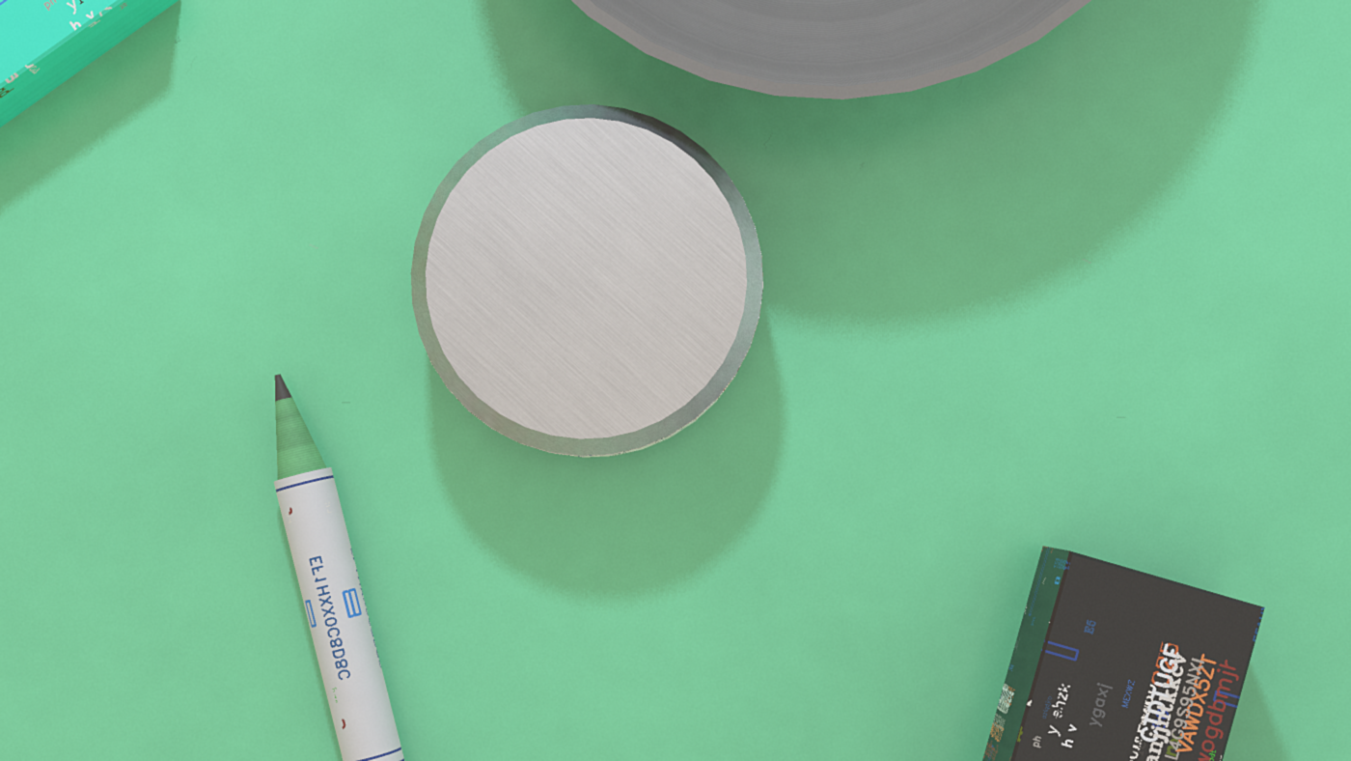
(1) How far does the spot at [380, 685] sit from the can seen at [587, 280] (centimeters)?
Solution: 11.4
(2) Distance, the spot at [695, 350] to the spot at [1220, 64] (centimeters)?
Solution: 15.8
(3) Estimate how far from the lens the can seen at [587, 280] is. (in centimeters)
Solution: 54.0
(4) What distance is the spot at [186, 536] from the camera at (centimeters)?
Solution: 57.2
(5) Give the depth of the spot at [812, 55] relative to the camera. (in centimeters)
Solution: 55.0
